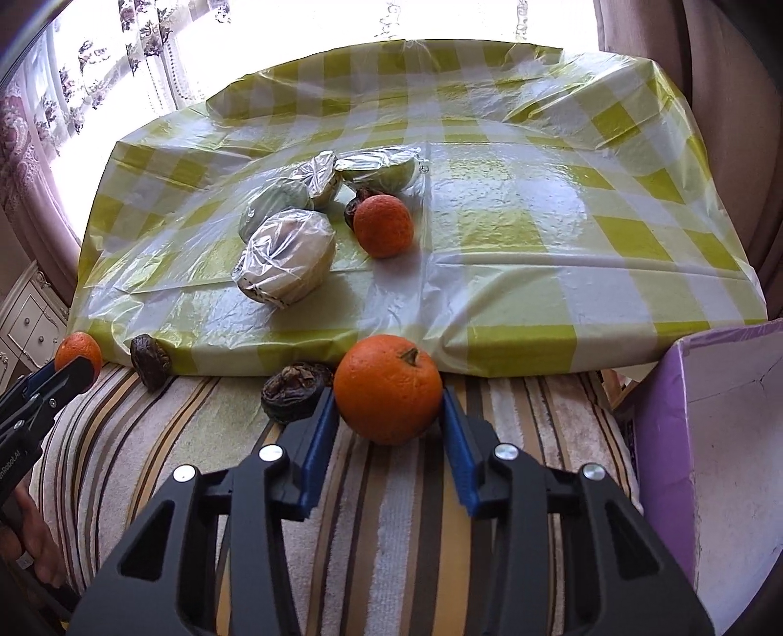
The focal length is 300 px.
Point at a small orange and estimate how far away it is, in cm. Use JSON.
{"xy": [387, 387], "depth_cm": 10.3}
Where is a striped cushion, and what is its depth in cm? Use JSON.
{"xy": [390, 555], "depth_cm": 8.3}
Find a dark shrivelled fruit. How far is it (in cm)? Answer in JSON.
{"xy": [292, 392], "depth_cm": 13.1}
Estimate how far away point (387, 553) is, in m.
0.084
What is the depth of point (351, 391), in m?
0.106
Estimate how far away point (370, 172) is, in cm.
19.6
